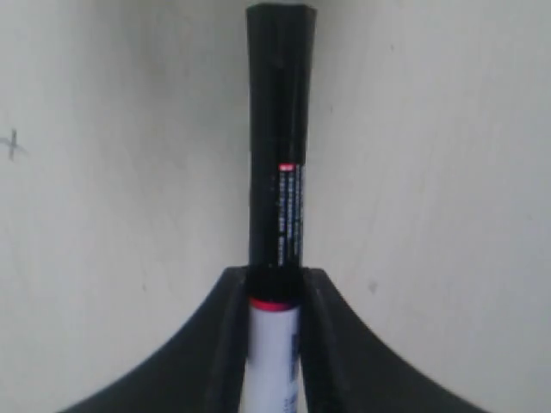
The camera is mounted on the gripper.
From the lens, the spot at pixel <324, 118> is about 14.1 centimeters away.
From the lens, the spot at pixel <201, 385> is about 6.4 centimeters away.
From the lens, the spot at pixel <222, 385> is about 6.5 centimeters away.
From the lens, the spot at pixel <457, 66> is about 13.8 centimeters away.
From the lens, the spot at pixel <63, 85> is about 13.7 centimeters away.
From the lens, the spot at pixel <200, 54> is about 13.5 centimeters away.
